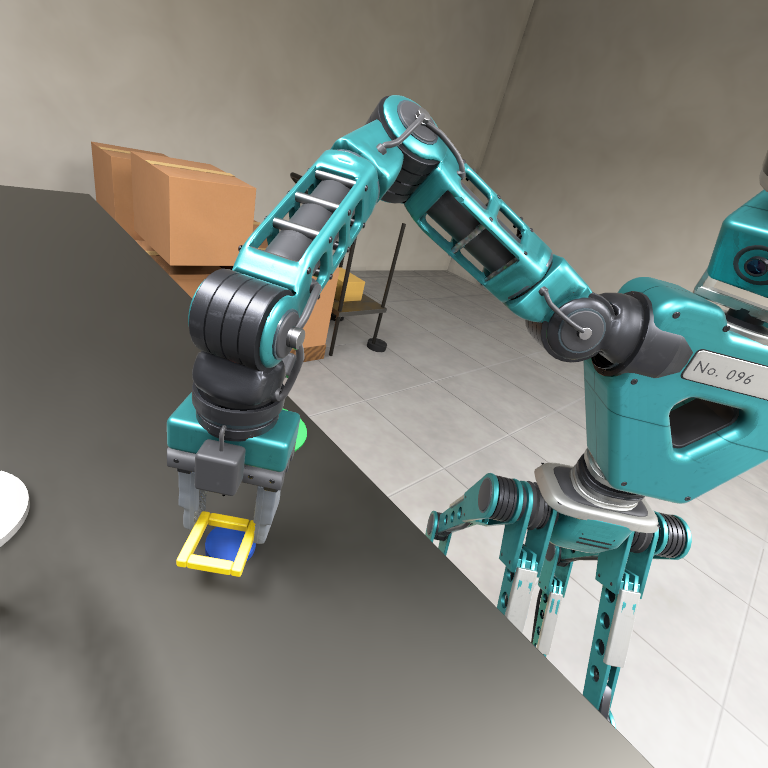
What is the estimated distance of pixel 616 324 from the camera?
1.683 feet

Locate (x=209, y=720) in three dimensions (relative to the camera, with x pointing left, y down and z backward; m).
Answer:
(0.126, 0.243, -0.302)

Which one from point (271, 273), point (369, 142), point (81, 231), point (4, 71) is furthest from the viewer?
point (4, 71)

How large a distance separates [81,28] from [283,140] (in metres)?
1.32

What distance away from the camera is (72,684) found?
30.1 cm

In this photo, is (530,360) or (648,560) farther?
(530,360)

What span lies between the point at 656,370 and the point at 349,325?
274.3cm

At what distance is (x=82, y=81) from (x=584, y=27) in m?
4.21

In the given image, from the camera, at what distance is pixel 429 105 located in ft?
13.11

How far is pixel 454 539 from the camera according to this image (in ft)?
5.36

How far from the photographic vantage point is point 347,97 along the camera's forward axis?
3.43m

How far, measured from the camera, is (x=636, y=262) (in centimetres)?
394.5

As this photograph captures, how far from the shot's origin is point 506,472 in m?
2.08

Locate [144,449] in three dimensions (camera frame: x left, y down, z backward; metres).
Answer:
(0.288, 0.079, -0.504)

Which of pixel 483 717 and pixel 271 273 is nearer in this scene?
pixel 271 273

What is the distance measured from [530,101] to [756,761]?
202.65 inches

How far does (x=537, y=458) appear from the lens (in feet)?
7.41

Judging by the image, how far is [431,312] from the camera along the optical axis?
3.90 m

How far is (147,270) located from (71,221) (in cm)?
36.9

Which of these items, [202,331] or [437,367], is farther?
[437,367]

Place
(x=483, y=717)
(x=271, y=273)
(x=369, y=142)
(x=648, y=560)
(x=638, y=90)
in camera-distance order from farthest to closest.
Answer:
(x=638, y=90), (x=648, y=560), (x=369, y=142), (x=483, y=717), (x=271, y=273)

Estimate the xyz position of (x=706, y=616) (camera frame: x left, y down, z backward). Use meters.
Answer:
(-1.243, 0.896, -1.613)

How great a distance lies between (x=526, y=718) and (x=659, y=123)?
4725 mm
